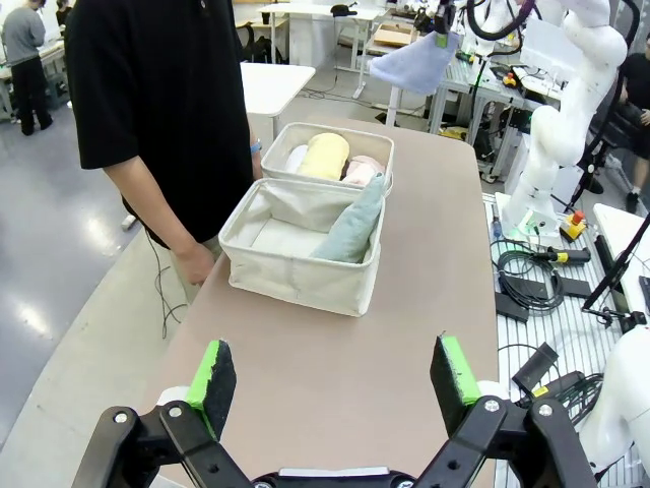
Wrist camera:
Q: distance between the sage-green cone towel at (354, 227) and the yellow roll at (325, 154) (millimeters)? 254 millimeters
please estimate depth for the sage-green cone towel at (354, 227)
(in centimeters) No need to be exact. 67 centimeters
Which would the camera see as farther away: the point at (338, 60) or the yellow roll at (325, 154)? the point at (338, 60)
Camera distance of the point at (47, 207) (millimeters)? 2228 millimeters
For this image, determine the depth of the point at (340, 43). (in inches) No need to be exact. 184 inches
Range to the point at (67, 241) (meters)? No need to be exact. 2.00 meters
